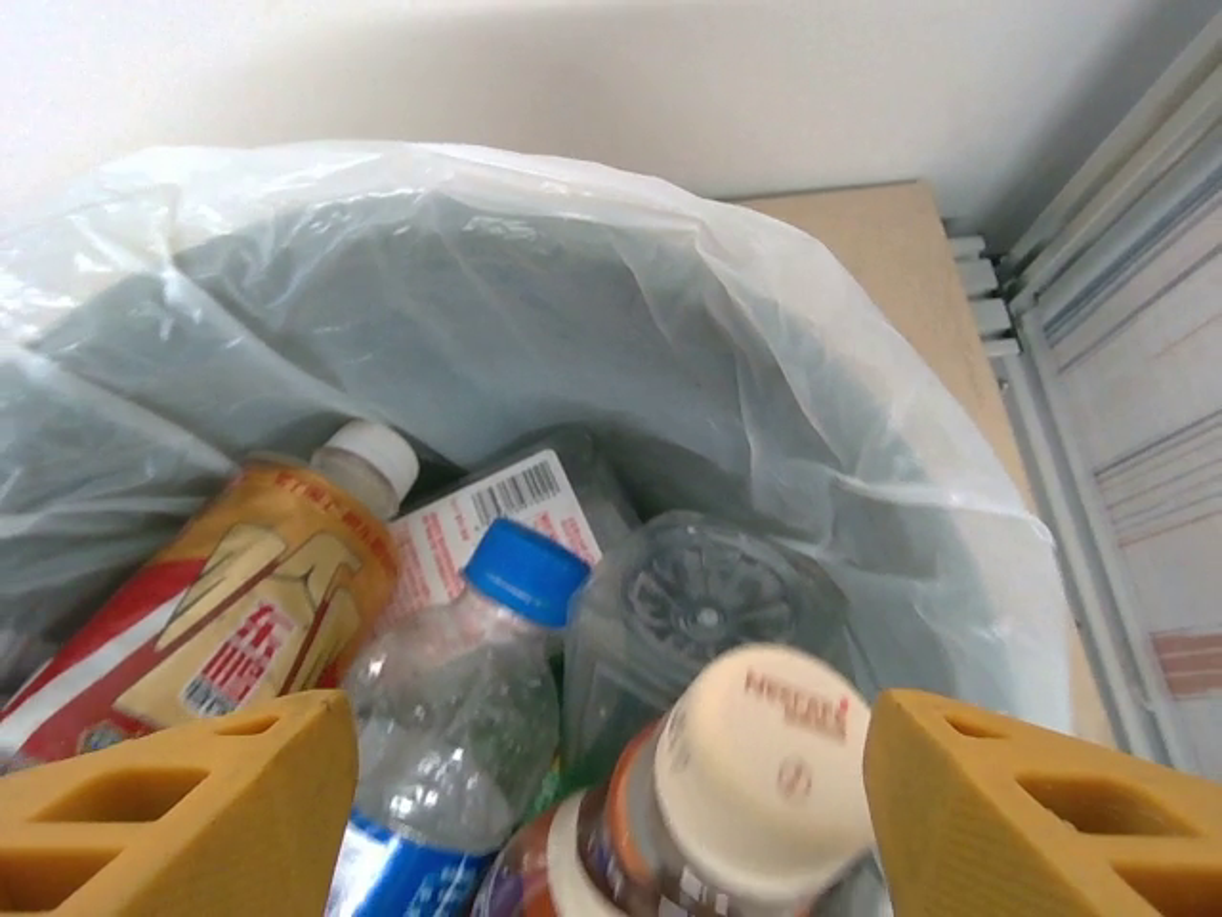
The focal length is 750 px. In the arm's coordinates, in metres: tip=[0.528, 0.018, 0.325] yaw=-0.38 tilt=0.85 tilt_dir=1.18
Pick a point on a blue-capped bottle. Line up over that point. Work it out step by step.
Blue-capped bottle: at (451, 692)
Where the gripper would land: (606, 738)
Error right in the image ≈ -0.037 m
Error up in the image ≈ 0.009 m
Image right, in the arm's axes = (cos(yaw), sin(yaw)) = (cos(-0.38), sin(-0.38)) = (0.929, -0.371)
Image up, in the arm's axes = (-sin(yaw), cos(yaw)) = (0.371, 0.929)
Move = error right × image right + error up × image up = -0.037 × (0.929, -0.371) + 0.009 × (0.371, 0.929) = (-0.031, 0.022) m
Target = tip + move = (0.528, 0.018) + (-0.031, 0.022) = (0.497, 0.040) m
Length of the move = √((-0.031)² + 0.022²) = 0.038 m
Lined up already (within 0.02 m)? 0.038 ≥ 0.02, so no
